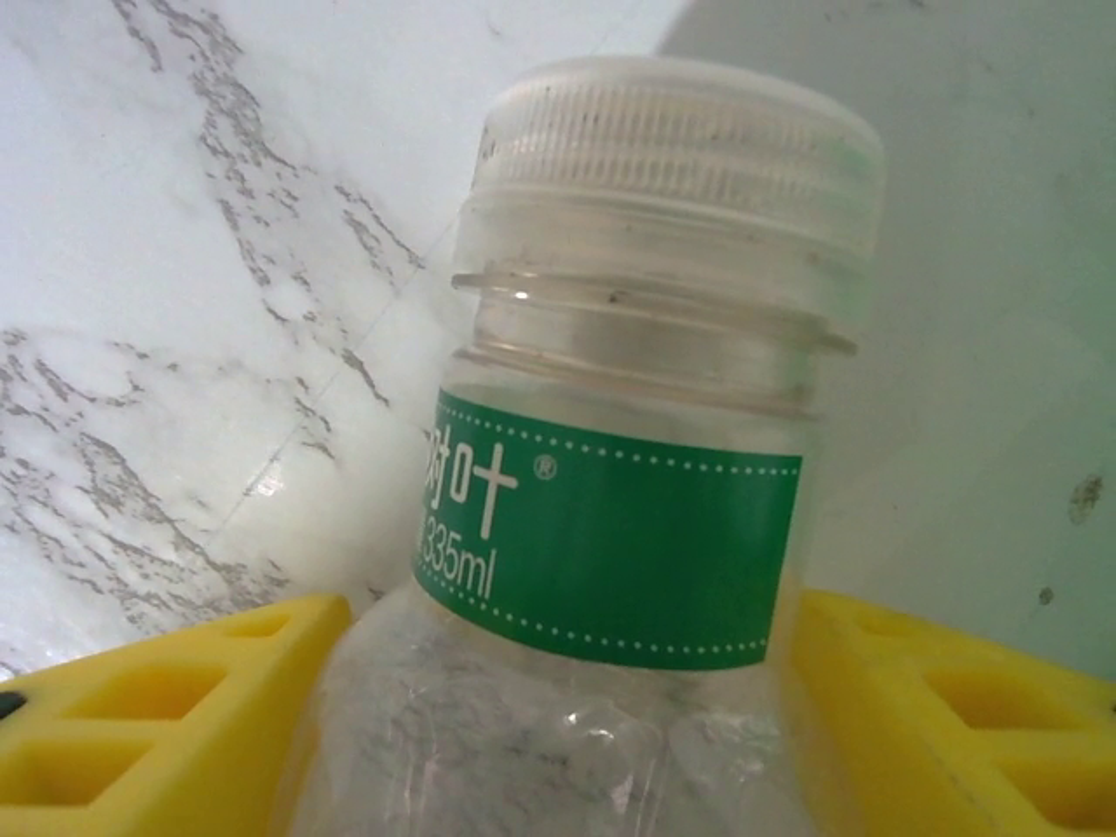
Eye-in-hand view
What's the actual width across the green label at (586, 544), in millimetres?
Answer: 21 mm
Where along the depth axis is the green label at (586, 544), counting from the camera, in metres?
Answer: 0.061 m
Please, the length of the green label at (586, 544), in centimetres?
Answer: 3.6 cm
